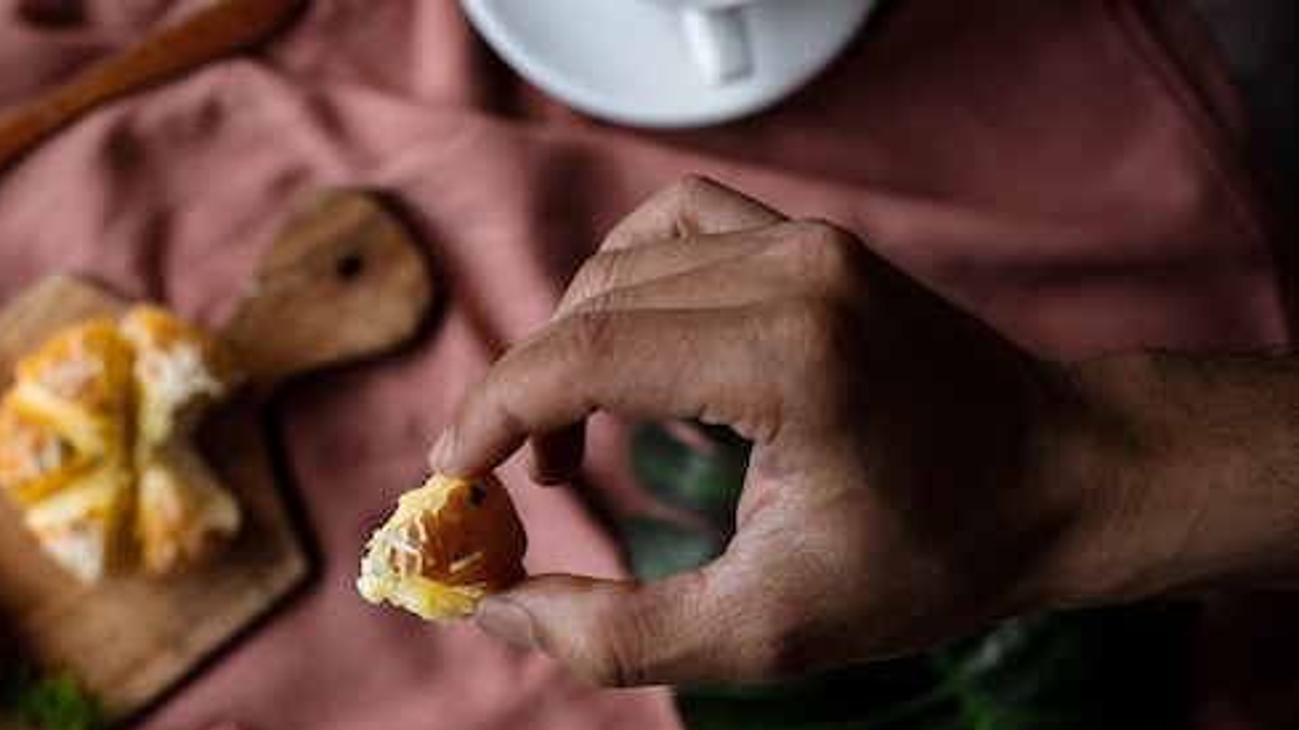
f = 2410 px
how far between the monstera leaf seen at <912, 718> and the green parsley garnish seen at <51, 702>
Somewhere around 28.5 cm.
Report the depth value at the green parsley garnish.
The green parsley garnish sits about 80.4 cm away.
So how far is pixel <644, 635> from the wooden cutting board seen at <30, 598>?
approx 28.4 cm
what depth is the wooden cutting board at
The camera is 81.7 cm from the wooden cutting board.
